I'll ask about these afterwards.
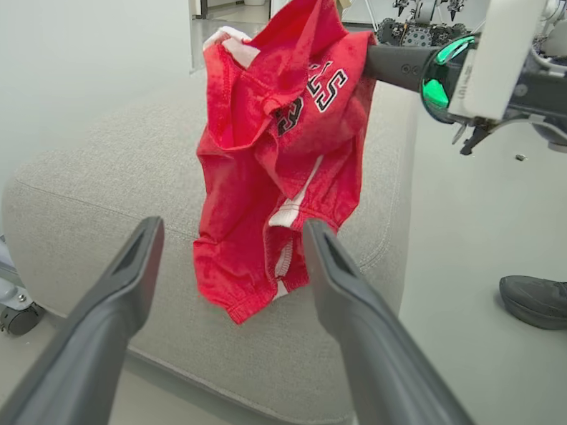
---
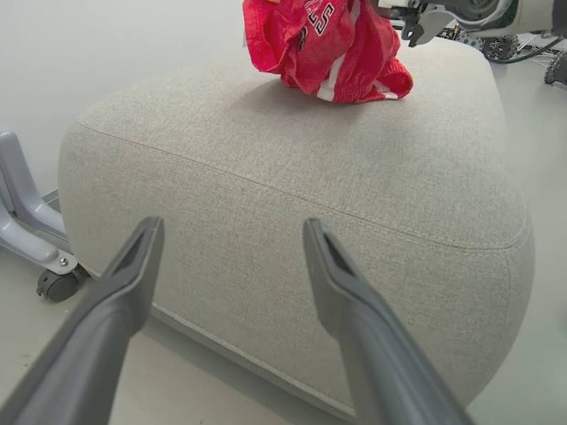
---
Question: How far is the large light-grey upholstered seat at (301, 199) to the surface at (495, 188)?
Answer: Approximately 180 millimeters.

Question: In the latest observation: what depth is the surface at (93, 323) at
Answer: Maybe 62 millimeters.

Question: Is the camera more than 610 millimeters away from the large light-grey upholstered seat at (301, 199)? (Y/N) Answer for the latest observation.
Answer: N

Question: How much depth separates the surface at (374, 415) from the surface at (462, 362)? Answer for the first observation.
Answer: 605 millimeters.

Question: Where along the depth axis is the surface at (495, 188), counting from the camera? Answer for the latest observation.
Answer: About 354 millimeters from the camera.

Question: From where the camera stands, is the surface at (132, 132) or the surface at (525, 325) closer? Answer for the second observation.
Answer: The surface at (132, 132), by the look of it.

